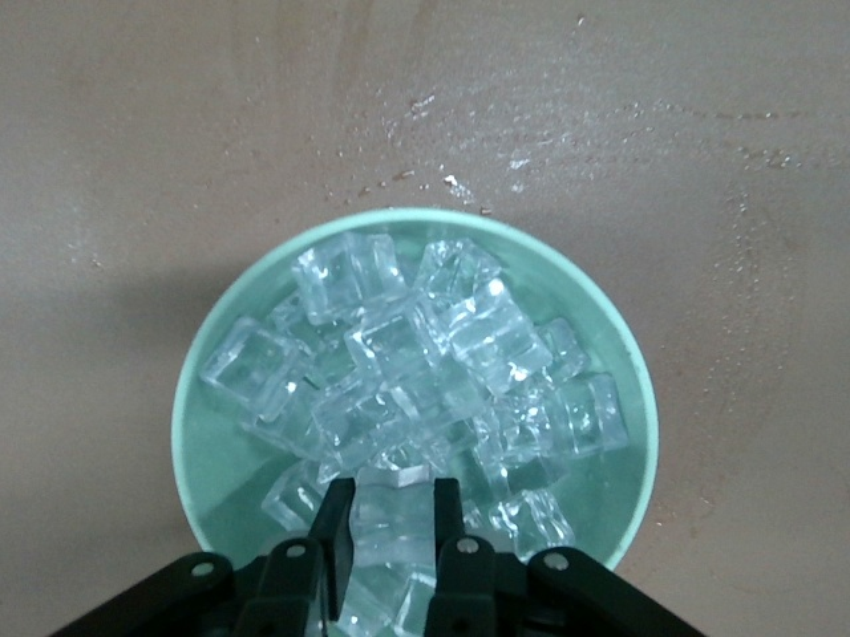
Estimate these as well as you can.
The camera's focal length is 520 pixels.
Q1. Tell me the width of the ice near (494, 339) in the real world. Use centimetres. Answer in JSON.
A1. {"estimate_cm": 2.3}

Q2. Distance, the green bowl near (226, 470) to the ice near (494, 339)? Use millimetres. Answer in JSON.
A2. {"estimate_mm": 89}

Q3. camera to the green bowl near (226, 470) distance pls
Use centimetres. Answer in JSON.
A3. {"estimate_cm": 15.2}

